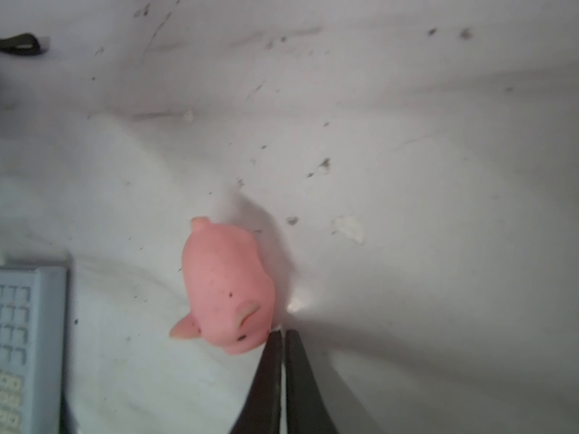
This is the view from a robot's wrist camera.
1. Could you estimate how far the pale blue-and-yellow calculator located at (6, 349) is from the camera?
[1] 46 cm
[2] 14 cm
[3] 25 cm
[4] 7 cm
2
2. Order the point at (540, 224) and the point at (239, 16) by distance to the camera: which is closest?
[1] the point at (540, 224)
[2] the point at (239, 16)
1
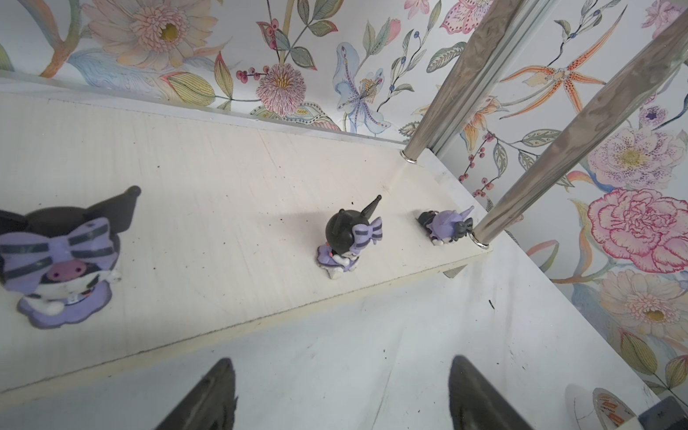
3. Could you estimate how far the point at (131, 145) is from the camera?
[1] 22 cm
[2] 9 cm
[3] 15 cm
1
4. Order the chrome leg located at (565, 152) and the point at (255, 284) by distance to the camera: which is closest?
[1] the point at (255, 284)
[2] the chrome leg located at (565, 152)
1
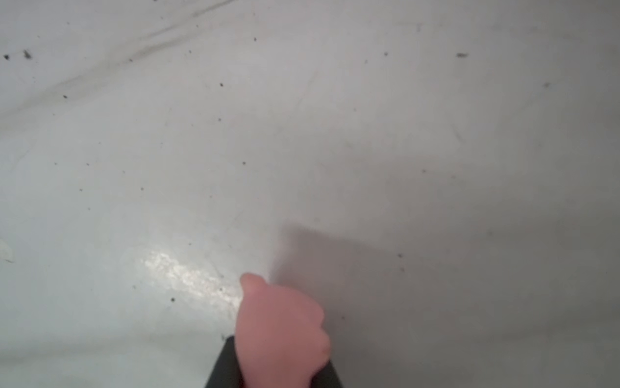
5. Could you estimate how far the point at (27, 126) is from the camera?
[1] 11 cm
[2] 7 cm
1
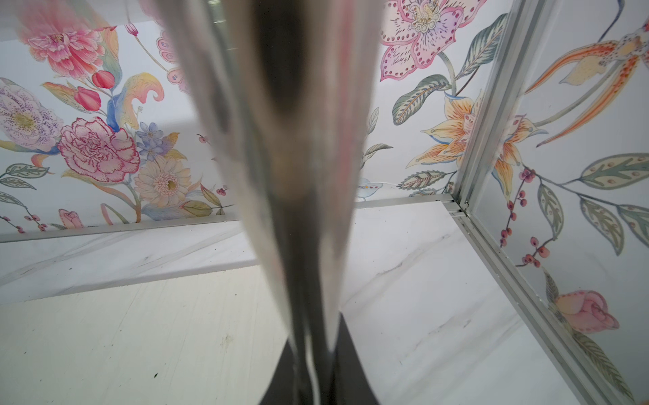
6. Could you estimate how far the point at (551, 128) is from the camera?
[1] 21 cm
[2] 32 cm
2
